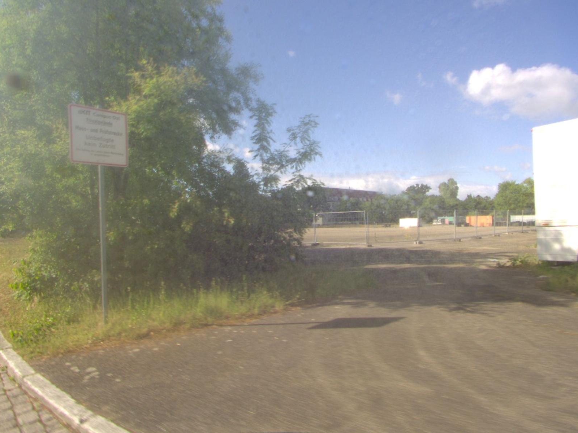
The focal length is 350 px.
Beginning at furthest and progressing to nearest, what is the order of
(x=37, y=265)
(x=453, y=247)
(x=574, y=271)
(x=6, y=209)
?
(x=453, y=247), (x=574, y=271), (x=37, y=265), (x=6, y=209)

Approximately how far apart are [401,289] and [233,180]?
4.60 meters

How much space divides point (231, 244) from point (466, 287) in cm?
520

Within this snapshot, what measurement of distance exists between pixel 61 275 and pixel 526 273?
10945mm

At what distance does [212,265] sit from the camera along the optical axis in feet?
25.6

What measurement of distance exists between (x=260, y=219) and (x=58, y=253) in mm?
3900

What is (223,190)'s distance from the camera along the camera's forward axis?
317 inches

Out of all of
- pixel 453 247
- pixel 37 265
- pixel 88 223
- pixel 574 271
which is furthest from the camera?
pixel 453 247

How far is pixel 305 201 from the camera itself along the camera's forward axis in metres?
8.42

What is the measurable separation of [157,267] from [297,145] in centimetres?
446

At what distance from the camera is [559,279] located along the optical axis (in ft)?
26.8

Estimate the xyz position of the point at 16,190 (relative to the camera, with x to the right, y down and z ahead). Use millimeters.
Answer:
(-4590, -416, 5880)

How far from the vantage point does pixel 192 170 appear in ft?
23.1

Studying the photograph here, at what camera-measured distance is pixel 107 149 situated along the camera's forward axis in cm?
488

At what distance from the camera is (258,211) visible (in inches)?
315

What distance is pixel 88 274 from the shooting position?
585cm

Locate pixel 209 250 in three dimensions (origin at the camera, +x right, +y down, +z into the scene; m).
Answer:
(-1.75, 0.73, 7.77)

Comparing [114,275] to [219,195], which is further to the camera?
[219,195]

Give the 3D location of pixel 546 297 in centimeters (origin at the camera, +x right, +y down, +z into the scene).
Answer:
(473, 144, 660)

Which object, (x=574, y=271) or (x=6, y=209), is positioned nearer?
(x=6, y=209)

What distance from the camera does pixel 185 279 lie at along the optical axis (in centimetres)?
679

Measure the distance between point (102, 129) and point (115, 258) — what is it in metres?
2.93
